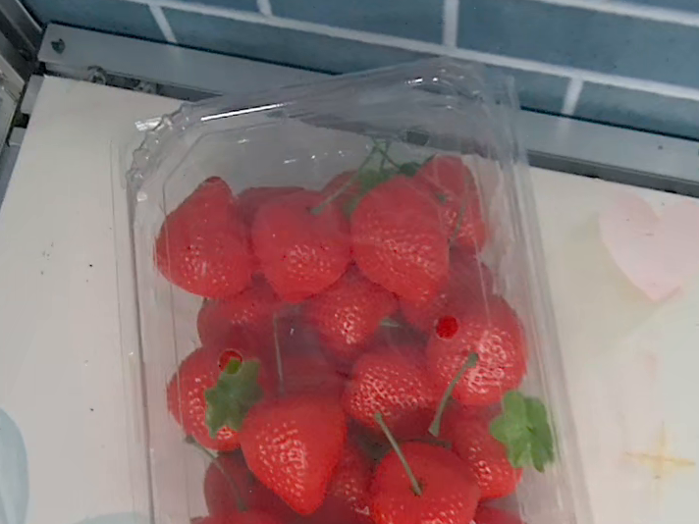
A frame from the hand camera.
How far into the scene is the spot at pixel (607, 438), counting from the camera?

Maybe 10.7in.

Estimate the camera's range to the spot at pixel (203, 285).

Looks like 9.8in.

Which is nearer in depth, the spot at pixel (607, 382) or the spot at pixel (304, 473)?

Closer: the spot at pixel (304, 473)

Camera-to-spot at pixel (191, 429) range?

Approximately 9.0in.

Check whether the distance from the camera to the spot at pixel (397, 437) exceeds 4in.

yes

